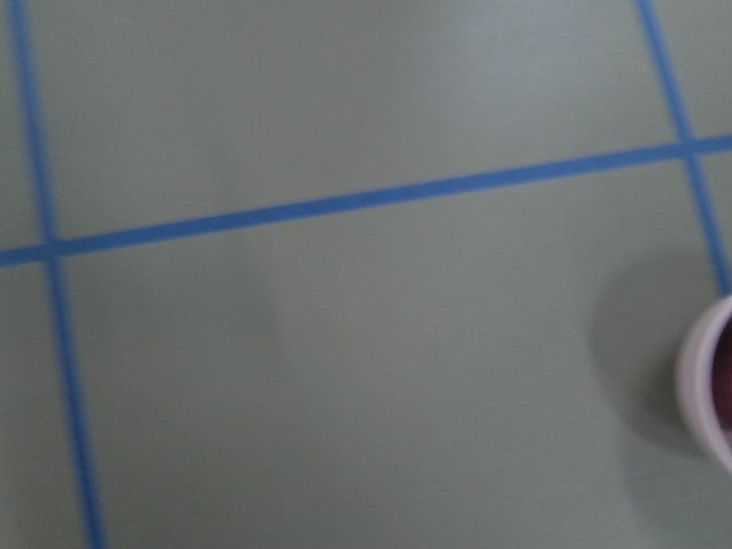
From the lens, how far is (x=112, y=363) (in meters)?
0.355

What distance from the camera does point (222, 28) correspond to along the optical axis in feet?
1.215

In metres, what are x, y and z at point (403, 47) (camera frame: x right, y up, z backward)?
(0.025, 0.155, -0.368)

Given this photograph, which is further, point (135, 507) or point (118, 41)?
point (118, 41)

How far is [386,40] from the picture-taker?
36.8cm

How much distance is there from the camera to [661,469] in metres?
0.350

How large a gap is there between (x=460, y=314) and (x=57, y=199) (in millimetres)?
281

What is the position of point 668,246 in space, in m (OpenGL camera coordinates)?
(0.201, 0.019, -0.359)

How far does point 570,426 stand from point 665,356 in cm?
7.8

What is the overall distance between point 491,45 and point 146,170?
9.77 inches

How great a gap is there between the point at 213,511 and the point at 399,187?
24.2cm

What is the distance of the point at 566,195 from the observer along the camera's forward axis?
14.21 inches

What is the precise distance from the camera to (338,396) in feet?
1.152

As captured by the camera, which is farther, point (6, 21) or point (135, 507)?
point (6, 21)

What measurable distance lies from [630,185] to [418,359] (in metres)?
0.184

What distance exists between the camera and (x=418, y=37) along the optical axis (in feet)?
1.208

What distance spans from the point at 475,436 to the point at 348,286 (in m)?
0.128

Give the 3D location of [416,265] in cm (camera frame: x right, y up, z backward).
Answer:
(3.3, 0.6, -35.6)

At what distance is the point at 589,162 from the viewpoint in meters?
0.364

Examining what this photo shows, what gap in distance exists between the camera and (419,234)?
358 mm

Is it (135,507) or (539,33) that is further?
(539,33)
